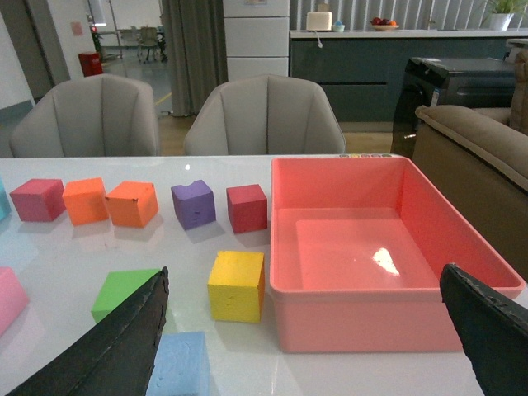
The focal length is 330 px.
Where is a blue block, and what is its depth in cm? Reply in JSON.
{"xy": [182, 369], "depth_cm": 28.8}
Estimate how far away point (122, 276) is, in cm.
38.5
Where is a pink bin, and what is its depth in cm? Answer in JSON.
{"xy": [365, 234], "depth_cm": 55.8}
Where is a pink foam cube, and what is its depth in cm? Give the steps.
Position in the image: (246, 200)
Endpoints: (244, 185), (250, 230)
Apparent size = √((250 - 244)² + (230 - 185)²) = 45 px
Physical size ≈ 8.0 cm
Distance from the camera = focal length · physical size / apparent size = 330 · 8.0 / 45 = 58.7 cm
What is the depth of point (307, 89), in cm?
102.7
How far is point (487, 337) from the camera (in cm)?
8.0
